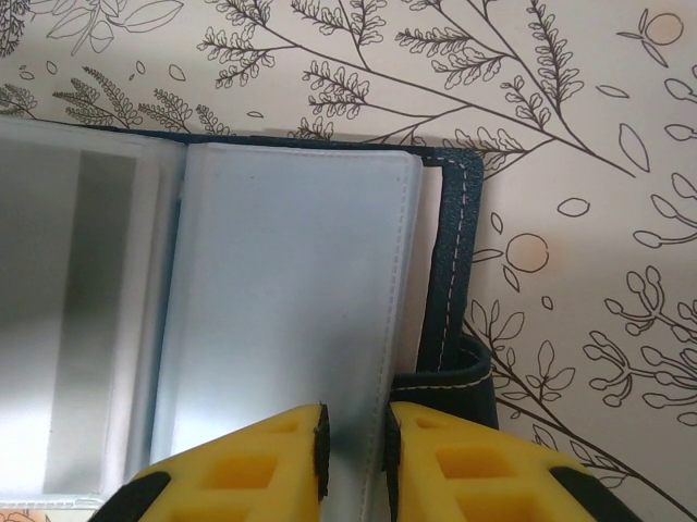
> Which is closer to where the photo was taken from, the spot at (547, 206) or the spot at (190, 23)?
The spot at (547, 206).
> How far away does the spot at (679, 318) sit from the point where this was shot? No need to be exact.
Approximately 9 cm.
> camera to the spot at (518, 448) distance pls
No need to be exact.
Approximately 7 cm.
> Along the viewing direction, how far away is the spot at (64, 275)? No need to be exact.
Approximately 10 cm.
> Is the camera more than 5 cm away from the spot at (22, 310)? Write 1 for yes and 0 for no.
1
